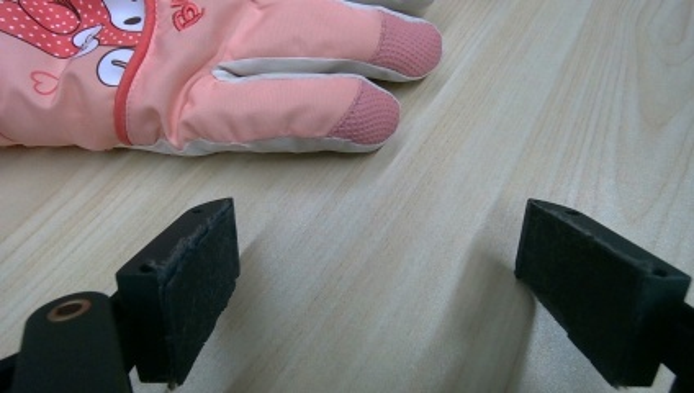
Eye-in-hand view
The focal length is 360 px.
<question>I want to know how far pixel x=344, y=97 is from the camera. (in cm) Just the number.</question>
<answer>10.3</answer>
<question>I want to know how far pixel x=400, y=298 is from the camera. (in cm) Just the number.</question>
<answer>9.8</answer>
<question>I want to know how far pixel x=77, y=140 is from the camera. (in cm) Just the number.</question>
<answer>10.4</answer>
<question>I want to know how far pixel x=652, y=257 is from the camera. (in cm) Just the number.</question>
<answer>6.2</answer>
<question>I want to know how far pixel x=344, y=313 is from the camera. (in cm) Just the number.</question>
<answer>9.6</answer>
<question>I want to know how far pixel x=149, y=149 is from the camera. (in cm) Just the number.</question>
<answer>11.0</answer>
